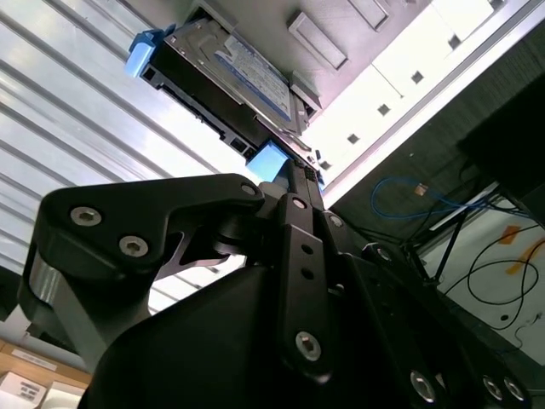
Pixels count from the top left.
The Euclidean distance from the spot at pixel (484, 166) to the disk at pixel (226, 72) measures 47.7 in.
Looking through the camera, the disk at pixel (226, 72) is about 7.1 in away.
From the camera's viewpoint, the farther of the spot at pixel (484, 166) and the spot at pixel (464, 288) is the spot at pixel (464, 288).
The spot at pixel (130, 191) lies at roughly 3.4 in from the camera.
The z-distance from the camera to the spot at pixel (169, 280) is 17.7 in.
The range from the camera to the spot at pixel (521, 160) is 39.2 in.
